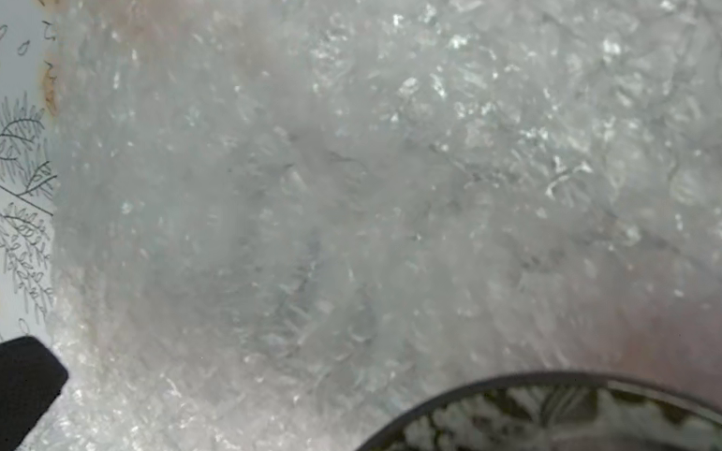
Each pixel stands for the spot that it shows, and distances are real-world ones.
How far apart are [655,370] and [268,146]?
98mm

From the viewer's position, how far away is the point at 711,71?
84 millimetres

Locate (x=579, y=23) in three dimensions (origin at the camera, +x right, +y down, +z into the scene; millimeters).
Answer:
(36, -31, 97)

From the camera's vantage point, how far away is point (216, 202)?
0.575ft

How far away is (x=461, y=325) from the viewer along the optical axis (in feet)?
0.431

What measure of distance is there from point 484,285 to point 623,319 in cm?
2.9

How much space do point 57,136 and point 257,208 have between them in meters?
0.088

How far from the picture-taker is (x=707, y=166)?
8.8cm

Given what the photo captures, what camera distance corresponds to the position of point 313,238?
15.5 cm

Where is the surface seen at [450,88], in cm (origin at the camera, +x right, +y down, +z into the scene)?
(1.8, -2.4, 11.8)

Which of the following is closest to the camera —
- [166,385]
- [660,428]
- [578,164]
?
[660,428]

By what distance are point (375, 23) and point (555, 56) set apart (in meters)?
0.040

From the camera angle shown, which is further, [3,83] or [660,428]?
[3,83]

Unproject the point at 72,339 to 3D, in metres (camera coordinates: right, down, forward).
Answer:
(-0.090, 0.033, 0.246)

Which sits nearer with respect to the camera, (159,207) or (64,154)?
(159,207)

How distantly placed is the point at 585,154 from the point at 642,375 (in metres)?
0.038

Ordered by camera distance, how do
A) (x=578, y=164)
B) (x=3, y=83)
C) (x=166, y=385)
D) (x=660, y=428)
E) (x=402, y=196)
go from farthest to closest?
1. (x=3, y=83)
2. (x=166, y=385)
3. (x=402, y=196)
4. (x=578, y=164)
5. (x=660, y=428)

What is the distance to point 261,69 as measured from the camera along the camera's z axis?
0.152 m

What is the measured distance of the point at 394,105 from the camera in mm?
128

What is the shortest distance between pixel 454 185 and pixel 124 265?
12.4cm

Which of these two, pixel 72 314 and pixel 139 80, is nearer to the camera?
pixel 139 80

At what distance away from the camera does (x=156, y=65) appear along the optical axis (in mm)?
178

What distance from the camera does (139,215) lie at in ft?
0.658
